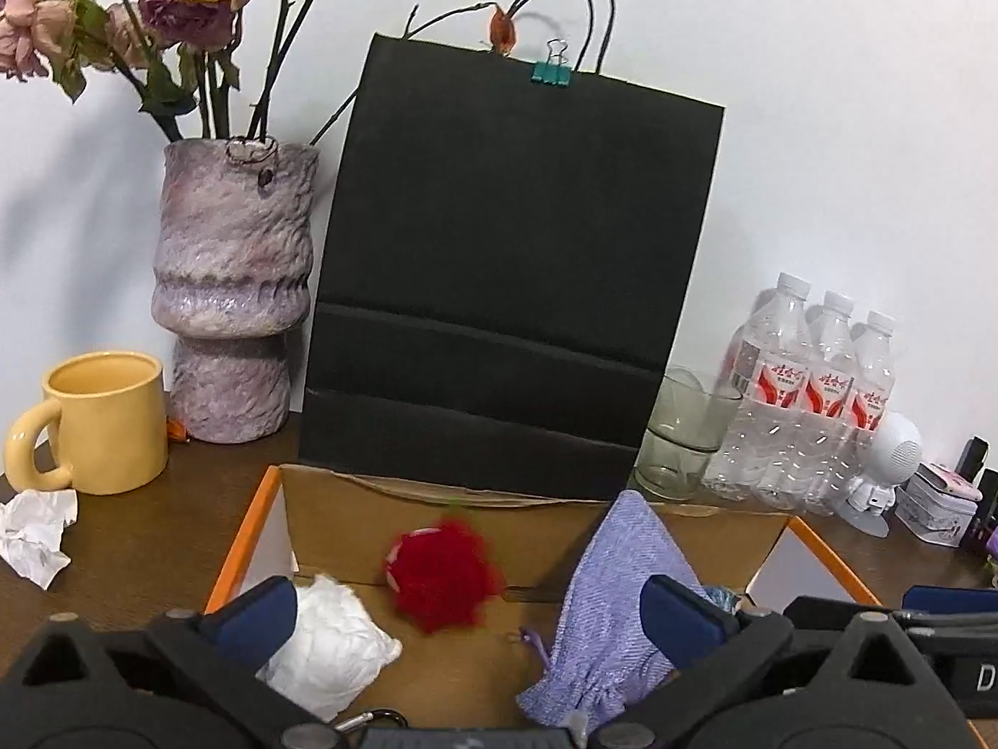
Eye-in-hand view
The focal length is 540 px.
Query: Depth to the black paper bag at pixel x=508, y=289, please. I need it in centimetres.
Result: 35.7 cm
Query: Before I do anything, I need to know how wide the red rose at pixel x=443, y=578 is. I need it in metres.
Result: 0.054 m
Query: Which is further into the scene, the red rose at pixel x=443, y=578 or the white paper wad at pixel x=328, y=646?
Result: The red rose
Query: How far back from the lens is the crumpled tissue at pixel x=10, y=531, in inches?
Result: 9.3 in
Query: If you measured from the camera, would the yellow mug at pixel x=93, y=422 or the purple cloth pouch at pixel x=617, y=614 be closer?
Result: The purple cloth pouch
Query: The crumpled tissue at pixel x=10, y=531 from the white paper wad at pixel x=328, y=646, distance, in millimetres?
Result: 222 mm
